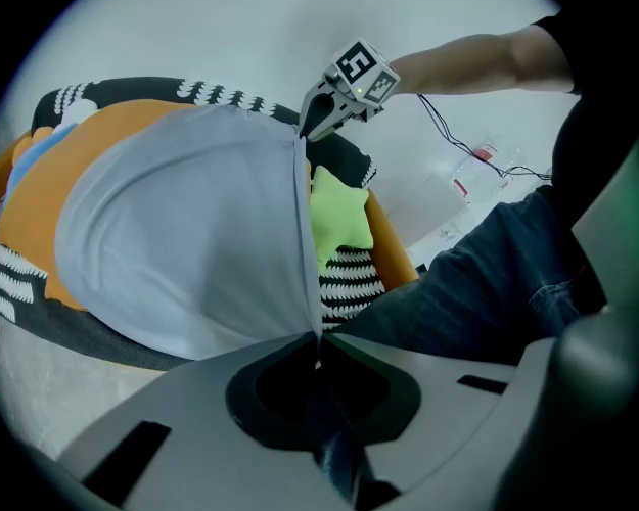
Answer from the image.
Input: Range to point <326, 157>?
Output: 0.517 m, roughly.
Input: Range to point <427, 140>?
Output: 0.549 m, roughly.
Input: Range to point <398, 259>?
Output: 0.498 m, roughly.
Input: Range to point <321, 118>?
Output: 0.229 m, roughly.
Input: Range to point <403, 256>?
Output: 0.506 m, roughly.
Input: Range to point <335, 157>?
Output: 0.528 m, roughly.
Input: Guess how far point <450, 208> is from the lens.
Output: Roughly 0.633 m.
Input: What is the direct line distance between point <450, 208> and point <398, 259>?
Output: ~0.487 m
